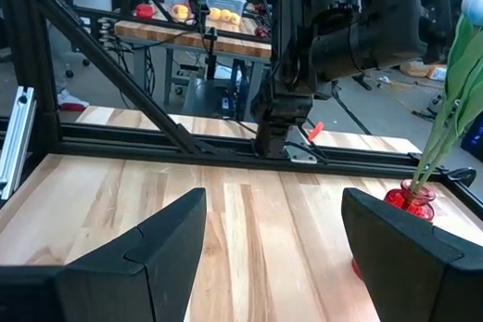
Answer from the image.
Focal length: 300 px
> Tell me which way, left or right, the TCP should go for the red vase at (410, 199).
Right.
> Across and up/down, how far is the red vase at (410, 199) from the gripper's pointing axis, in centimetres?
15.4 centimetres right; 10.2 centimetres down.
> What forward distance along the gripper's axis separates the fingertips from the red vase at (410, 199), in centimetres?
18.3 centimetres.
